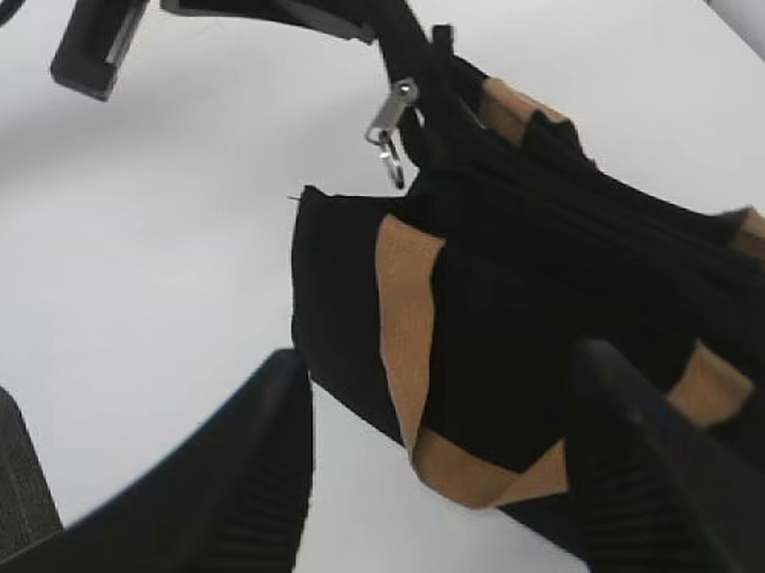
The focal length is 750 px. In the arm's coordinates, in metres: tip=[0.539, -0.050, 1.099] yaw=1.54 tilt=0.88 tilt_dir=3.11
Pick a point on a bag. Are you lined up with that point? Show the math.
Bag: pixel (569, 262)
Spot straight below the gripper: (427, 553)
Error right in the picture ≈ 0.053 m
Error up in the picture ≈ 0.090 m
Picture right, in the arm's axes = (cos(yaw), sin(yaw)) = (cos(1.54), sin(1.54)) = (0.031, 1.000)
Picture up, in the arm's axes = (-sin(yaw), cos(yaw)) = (-1.000, 0.031)
Move = error right × picture right + error up × picture up = 0.053 × (0.031, 1.000) + 0.090 × (-1.000, 0.031) = (-0.088, 0.056) m
Goal = tip + move = (0.539, -0.050) + (-0.088, 0.056) = (0.451, 0.006) m
Length of the move = √((-0.088)² + 0.056²) = 0.104 m
Lined up (within 0.02 m)? 0.104 ≥ 0.02, so no
